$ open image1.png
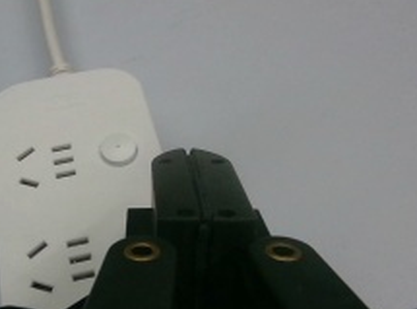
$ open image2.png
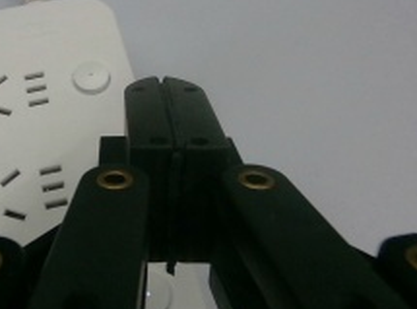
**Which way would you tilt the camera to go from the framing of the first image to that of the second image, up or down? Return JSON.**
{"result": "down"}

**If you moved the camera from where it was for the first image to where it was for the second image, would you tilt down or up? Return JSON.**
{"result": "down"}

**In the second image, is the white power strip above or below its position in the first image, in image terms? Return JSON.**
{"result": "above"}

